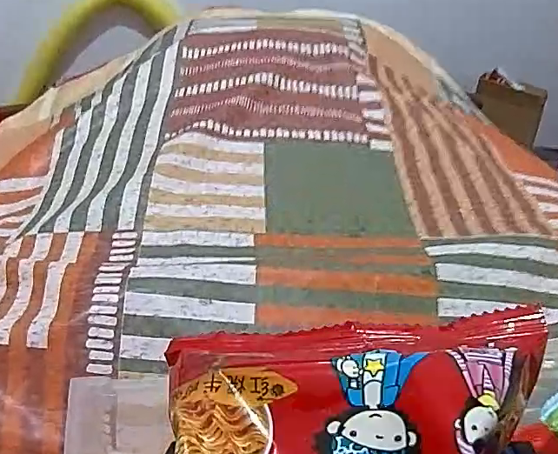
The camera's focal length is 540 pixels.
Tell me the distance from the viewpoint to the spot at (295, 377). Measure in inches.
That's 4.0 inches.

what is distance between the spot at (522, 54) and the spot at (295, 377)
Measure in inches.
About 70.0 inches, straight-line.

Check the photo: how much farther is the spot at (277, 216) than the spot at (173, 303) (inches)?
3.2 inches, approximately.

